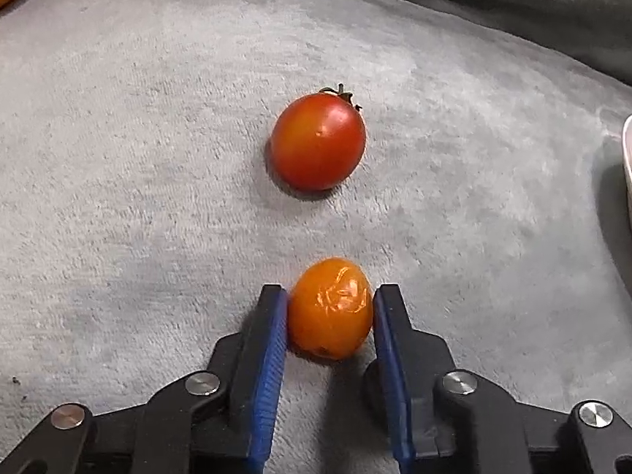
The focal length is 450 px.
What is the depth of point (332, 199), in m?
0.16
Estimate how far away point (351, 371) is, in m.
0.12
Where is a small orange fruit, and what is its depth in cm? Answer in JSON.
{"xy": [329, 310], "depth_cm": 11.5}
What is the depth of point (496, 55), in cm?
27.1
